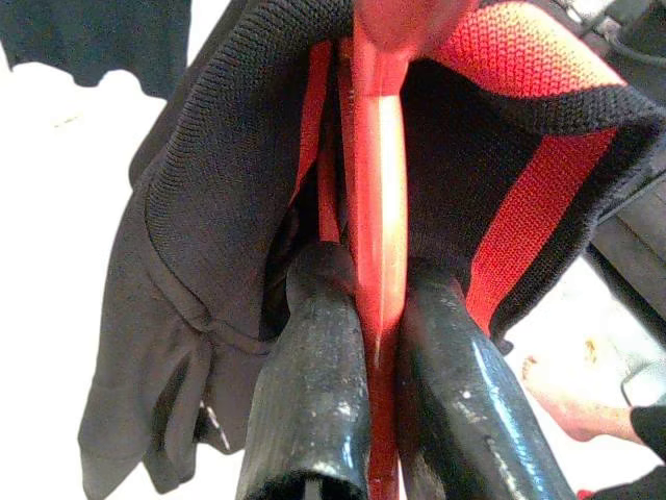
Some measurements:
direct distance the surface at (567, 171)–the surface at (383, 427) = 5.9 cm
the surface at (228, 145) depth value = 10.1 cm
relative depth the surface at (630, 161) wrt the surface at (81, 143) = -86.6 cm
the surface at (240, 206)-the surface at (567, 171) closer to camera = the surface at (567, 171)
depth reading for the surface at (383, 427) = 7.5 cm
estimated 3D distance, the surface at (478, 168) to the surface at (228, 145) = 5.8 cm
